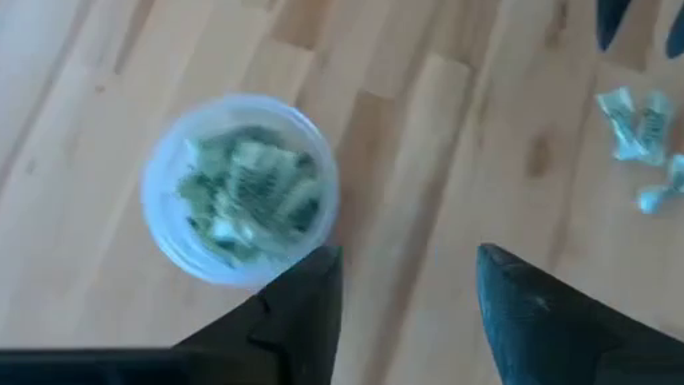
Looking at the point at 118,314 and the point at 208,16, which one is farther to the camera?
the point at 208,16

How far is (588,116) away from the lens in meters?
0.34

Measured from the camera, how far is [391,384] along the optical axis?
306 millimetres

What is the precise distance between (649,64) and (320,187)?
0.999ft

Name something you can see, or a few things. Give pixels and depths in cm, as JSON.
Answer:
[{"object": "cup", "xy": [241, 187], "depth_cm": 24.3}]

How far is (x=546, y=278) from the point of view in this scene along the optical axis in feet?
0.27

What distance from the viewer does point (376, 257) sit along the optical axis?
0.32 meters

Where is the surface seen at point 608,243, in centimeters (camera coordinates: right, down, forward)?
(20.7, 4.0, 31.9)

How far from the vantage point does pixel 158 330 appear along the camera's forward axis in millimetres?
316

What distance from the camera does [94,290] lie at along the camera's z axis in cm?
32.1

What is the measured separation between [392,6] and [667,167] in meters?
0.26

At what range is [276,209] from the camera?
0.800 ft

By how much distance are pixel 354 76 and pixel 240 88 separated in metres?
0.09

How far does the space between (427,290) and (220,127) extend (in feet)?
0.60

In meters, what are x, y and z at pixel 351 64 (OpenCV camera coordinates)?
(0.008, -0.102, 0.347)

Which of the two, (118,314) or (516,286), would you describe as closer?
(516,286)

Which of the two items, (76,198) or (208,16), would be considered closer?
(76,198)

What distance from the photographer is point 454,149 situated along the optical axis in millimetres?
334
